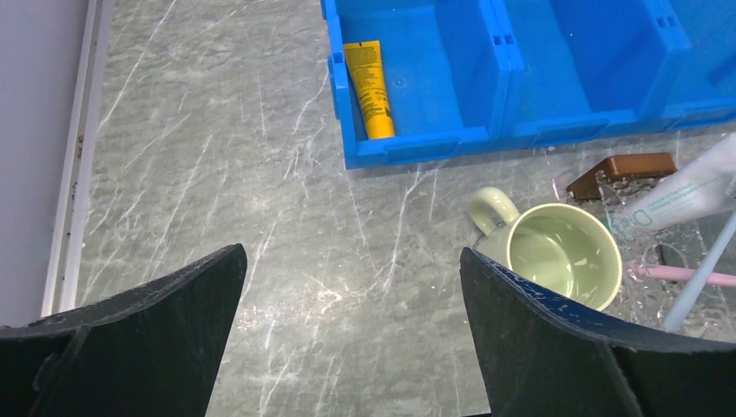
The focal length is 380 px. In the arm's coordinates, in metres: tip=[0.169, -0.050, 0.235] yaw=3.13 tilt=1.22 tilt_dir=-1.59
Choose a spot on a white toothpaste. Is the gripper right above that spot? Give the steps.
White toothpaste: at (688, 197)
Spot straight below the gripper: (353, 306)
Gap right in the picture ≈ 0.252 m
Gap up in the picture ≈ 0.072 m
Picture right, in the arm's axes = (cos(yaw), sin(yaw)) = (cos(3.13), sin(3.13)) = (-1.000, 0.012)
Picture up, in the arm's axes = (-sin(yaw), cos(yaw)) = (-0.012, -1.000)
Move = gap right · picture right + gap up · picture up = 0.252 · (-1.000, 0.012) + 0.072 · (-0.012, -1.000) = (-0.253, -0.069) m
Goal = tip + move = (0.169, -0.050) + (-0.253, -0.069) = (-0.084, -0.119) m
Distance to move = √((-0.253)² + (-0.069)²) = 0.262 m
Lined up (within 0.02 m)? 0.262 ≥ 0.02, so no
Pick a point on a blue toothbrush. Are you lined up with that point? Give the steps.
Blue toothbrush: at (686, 300)
Spot straight below the gripper: (353, 306)
Gap right in the picture ≈ 0.266 m
Gap up in the picture ≈ 0.001 m
Picture right, in the arm's axes = (cos(yaw), sin(yaw)) = (cos(3.13), sin(3.13)) = (-1.000, 0.012)
Picture up, in the arm's axes = (-sin(yaw), cos(yaw)) = (-0.012, -1.000)
Move = gap right · picture right + gap up · picture up = 0.266 · (-1.000, 0.012) + 0.001 · (-0.012, -1.000) = (-0.266, 0.002) m
Goal = tip + move = (0.169, -0.050) + (-0.266, 0.002) = (-0.097, -0.048) m
Distance to move = √((-0.266)² + 0.002²) = 0.266 m
Lined up (within 0.02 m)? 0.266 ≥ 0.02, so no
